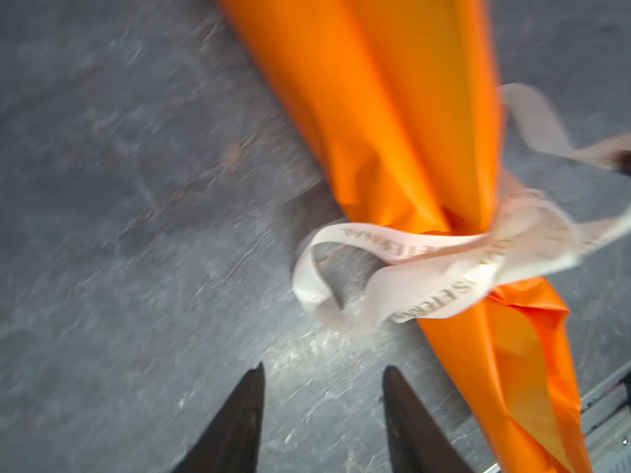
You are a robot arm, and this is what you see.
What's the depth of the spot at (321, 103) in this frame?
about 0.150 meters
Between the spot at (426, 39) and the spot at (242, 127), what's closest to the camera?
the spot at (426, 39)
Tell me if the spot at (526, 394) is nearer to the camera than 0.3 meters. Return a boolean.
true
Tell which is farther away: the spot at (416, 63) or the spot at (280, 303).
the spot at (280, 303)
